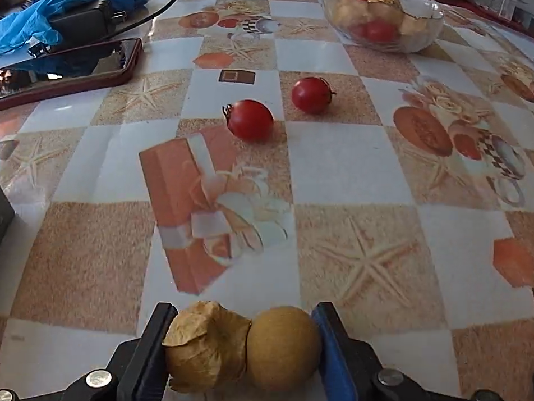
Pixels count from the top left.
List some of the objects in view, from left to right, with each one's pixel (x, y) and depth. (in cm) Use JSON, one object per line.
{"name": "red gift box", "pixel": [210, 210], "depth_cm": 15.7}
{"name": "red cherry tomato", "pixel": [247, 119], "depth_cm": 17.3}
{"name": "red cherry tomato", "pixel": [312, 95], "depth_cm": 19.1}
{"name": "red cherry tomato", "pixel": [377, 31], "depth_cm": 24.6}

